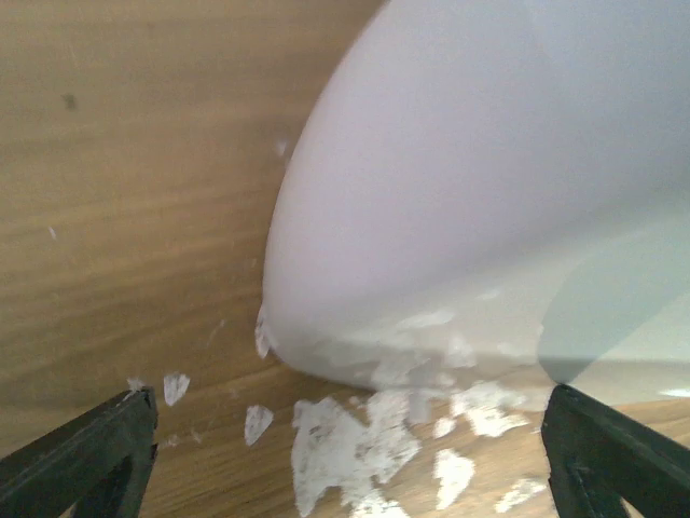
The surface at (x=191, y=354) sits 13 centimeters from the camera.
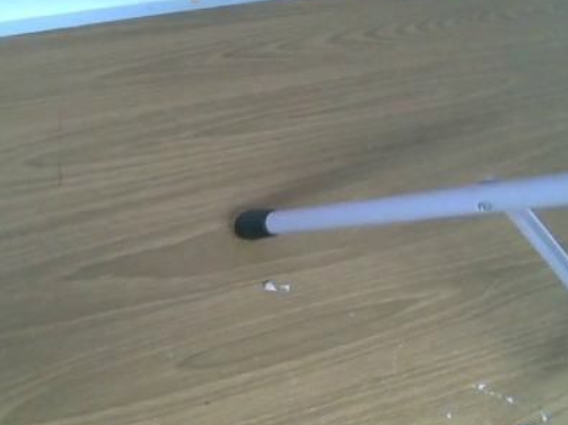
The surface at (x=150, y=355) sits 31 centimeters from the camera.
